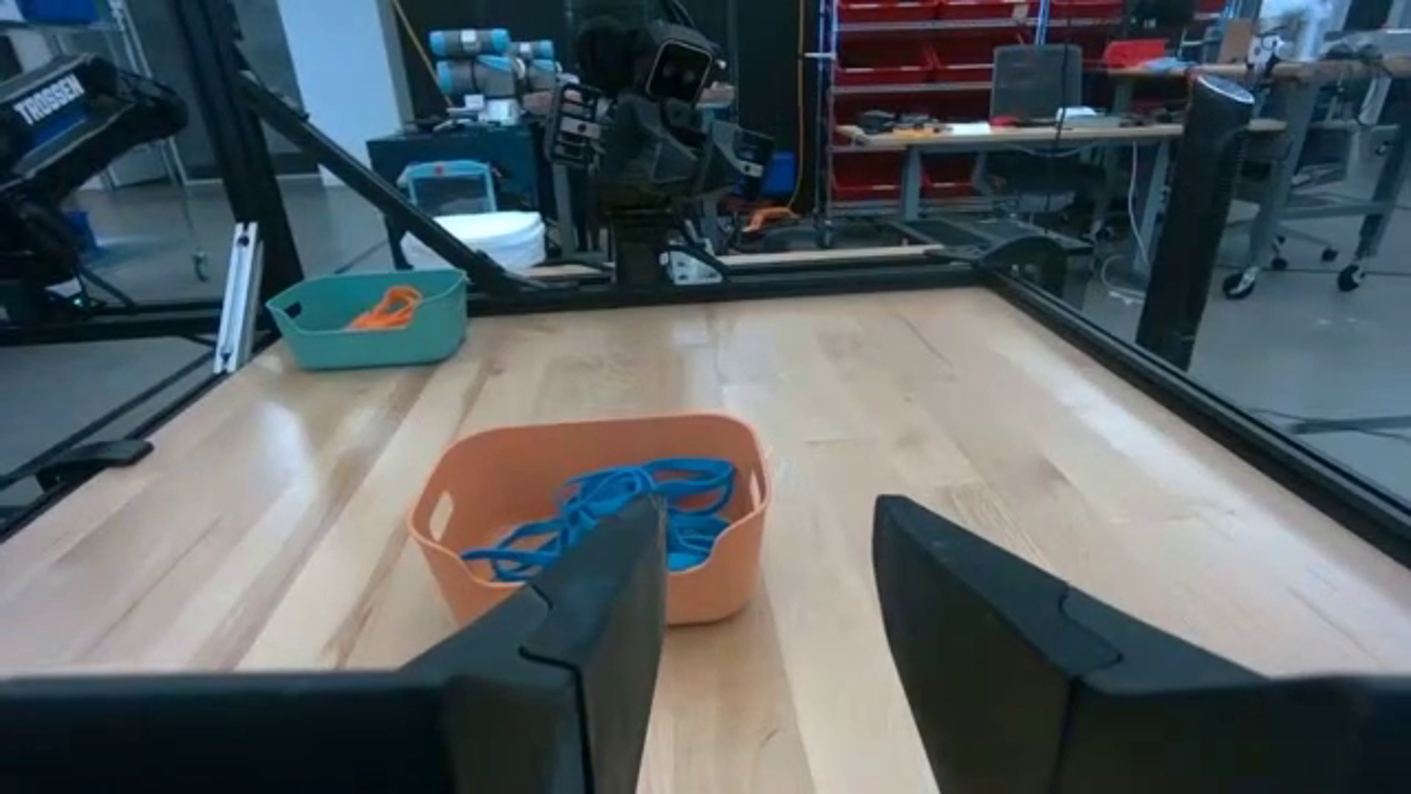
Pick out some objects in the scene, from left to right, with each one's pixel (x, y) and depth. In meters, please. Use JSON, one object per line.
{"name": "wooden desk", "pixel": [263, 528], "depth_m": 0.404}
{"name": "teal plastic basket", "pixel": [311, 316], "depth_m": 0.653}
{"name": "orange rope", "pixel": [397, 307], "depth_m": 0.662}
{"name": "orange plastic basket", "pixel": [488, 484], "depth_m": 0.352}
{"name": "blue rope", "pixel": [693, 492], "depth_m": 0.352}
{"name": "red storage bin", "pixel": [854, 175], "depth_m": 3.501}
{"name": "red storage bin", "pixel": [889, 60], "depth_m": 3.412}
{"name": "red storage bin", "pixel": [944, 175], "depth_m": 3.489}
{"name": "red storage bin", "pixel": [960, 58], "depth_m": 3.445}
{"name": "black office chair", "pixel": [1032, 82], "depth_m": 3.117}
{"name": "wooden desk", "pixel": [1323, 71], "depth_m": 2.878}

